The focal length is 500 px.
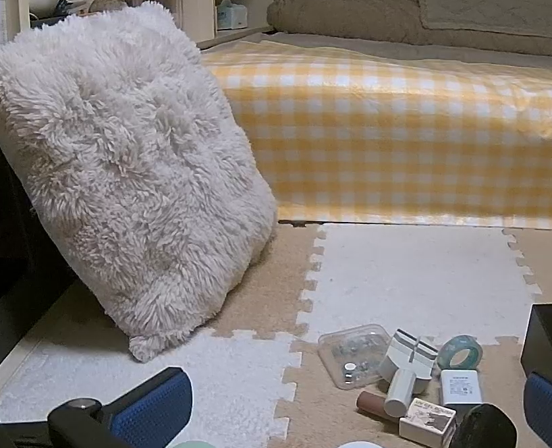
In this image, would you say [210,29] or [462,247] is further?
[210,29]

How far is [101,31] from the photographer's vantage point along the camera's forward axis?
0.514 meters

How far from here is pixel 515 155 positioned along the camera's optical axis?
2.181 ft

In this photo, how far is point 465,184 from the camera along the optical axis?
715 mm

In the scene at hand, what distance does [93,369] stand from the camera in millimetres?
492

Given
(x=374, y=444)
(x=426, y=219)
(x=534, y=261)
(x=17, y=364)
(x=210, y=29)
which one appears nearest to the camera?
(x=374, y=444)

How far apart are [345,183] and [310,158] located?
2.61 inches

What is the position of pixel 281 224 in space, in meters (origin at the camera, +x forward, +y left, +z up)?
(0.792, -0.008, -0.001)

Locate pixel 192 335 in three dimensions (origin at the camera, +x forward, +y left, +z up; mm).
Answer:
(540, 94, -121)

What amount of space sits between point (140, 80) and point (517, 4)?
5.419ft

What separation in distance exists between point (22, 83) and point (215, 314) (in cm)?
33.0

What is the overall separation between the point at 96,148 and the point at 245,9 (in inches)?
49.26

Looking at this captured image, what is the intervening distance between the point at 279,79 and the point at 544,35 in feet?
4.372

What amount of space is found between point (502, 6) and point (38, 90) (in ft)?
5.638

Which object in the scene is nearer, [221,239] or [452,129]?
[221,239]

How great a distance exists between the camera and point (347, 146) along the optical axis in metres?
0.719

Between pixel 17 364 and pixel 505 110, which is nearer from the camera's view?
pixel 17 364

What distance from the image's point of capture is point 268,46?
42.90 inches

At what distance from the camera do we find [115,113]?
0.475 metres

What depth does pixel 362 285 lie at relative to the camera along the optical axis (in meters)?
0.614

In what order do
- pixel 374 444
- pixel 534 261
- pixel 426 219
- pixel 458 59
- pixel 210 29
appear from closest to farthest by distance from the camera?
pixel 374 444, pixel 534 261, pixel 426 219, pixel 210 29, pixel 458 59

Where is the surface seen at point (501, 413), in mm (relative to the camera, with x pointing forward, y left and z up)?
(348, -174, -150)

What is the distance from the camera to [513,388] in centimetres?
41.9
